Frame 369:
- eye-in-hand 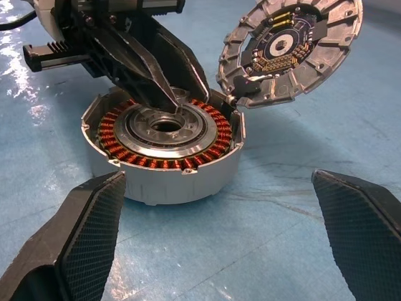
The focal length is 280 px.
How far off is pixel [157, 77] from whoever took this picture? 149 millimetres.
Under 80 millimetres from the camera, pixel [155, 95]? No.
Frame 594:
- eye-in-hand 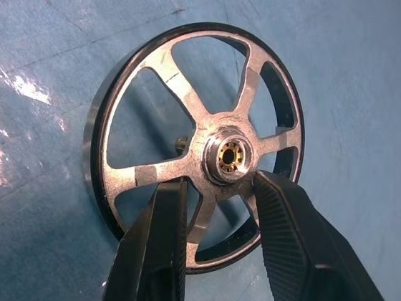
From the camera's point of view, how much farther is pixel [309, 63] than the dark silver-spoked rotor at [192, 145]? 118 millimetres.
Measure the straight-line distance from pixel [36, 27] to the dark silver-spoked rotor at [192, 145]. 73 millimetres.
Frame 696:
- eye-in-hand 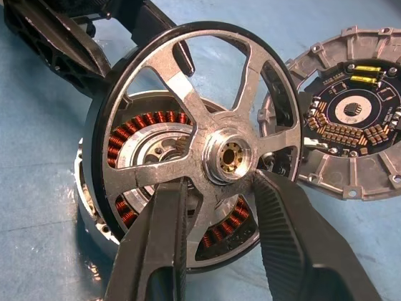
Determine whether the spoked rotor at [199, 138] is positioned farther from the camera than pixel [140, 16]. No.
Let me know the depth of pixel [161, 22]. 181 millimetres.
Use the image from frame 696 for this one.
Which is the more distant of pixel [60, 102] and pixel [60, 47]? Pixel [60, 102].
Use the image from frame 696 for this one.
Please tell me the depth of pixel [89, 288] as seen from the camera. 125 millimetres.
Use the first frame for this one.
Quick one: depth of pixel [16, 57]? 282 millimetres.
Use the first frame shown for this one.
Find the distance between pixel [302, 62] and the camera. 165 millimetres.
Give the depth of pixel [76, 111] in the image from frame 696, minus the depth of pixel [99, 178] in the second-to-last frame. 92 millimetres.
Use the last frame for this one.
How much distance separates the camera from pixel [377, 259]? 183 millimetres.
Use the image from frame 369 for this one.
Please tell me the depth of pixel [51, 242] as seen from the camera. 62 millimetres.
